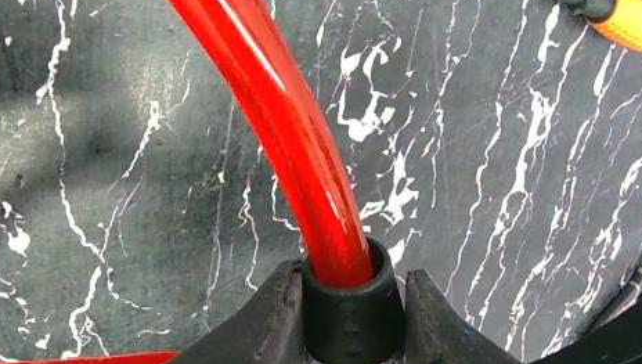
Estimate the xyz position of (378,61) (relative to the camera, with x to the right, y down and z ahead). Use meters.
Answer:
(0.024, -0.048, 0.244)

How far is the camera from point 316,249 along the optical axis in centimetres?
12.2

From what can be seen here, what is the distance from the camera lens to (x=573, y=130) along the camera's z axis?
1.179ft

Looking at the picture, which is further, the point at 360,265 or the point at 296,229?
the point at 296,229

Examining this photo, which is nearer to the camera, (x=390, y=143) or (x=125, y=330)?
(x=125, y=330)

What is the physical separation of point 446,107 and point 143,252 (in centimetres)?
15.0

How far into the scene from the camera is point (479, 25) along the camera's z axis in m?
0.269

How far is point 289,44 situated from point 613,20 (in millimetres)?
180

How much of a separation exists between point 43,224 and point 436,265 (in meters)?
0.210

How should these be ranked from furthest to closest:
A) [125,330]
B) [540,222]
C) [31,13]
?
[540,222] > [125,330] > [31,13]

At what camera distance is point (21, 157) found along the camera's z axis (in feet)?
0.592

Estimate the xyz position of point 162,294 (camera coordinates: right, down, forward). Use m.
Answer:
(-0.060, 0.043, 0.231)

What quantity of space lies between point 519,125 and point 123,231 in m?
0.213

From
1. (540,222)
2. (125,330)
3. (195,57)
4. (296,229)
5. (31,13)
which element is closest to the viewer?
(31,13)

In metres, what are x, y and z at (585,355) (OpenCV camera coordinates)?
(0.083, 0.054, 0.180)

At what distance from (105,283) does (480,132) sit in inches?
7.53

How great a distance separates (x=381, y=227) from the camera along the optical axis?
29.0 centimetres

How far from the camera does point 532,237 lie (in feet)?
1.268

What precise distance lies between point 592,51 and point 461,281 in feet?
0.505

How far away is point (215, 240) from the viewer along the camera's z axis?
23.5 centimetres

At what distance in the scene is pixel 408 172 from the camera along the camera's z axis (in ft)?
0.933

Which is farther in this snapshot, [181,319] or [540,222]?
[540,222]

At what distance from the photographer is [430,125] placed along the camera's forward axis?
0.914 ft
